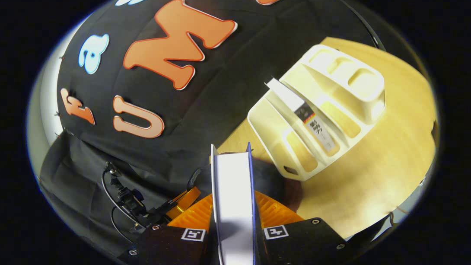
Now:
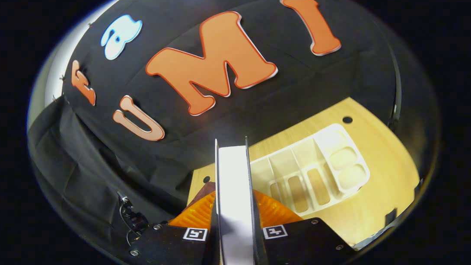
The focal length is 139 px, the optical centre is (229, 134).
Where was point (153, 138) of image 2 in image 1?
[156, 133]
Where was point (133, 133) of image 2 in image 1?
[137, 136]
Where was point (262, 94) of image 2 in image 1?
[236, 49]
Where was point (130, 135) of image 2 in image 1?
[135, 139]
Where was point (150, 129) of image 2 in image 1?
[149, 123]
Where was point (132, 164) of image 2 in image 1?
[147, 168]
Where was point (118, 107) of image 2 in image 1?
[114, 113]
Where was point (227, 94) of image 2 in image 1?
[203, 58]
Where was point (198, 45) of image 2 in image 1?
[159, 30]
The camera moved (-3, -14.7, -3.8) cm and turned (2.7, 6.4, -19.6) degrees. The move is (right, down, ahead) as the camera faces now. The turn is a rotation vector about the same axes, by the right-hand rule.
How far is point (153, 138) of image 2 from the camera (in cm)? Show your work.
Match in image 1: (156, 133)
Lens distortion: too large to triangulate
Depth ~ 62.1 cm
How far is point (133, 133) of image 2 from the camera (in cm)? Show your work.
Match in image 1: (137, 136)
Lens distortion: too large to triangulate
Depth ~ 58.1 cm
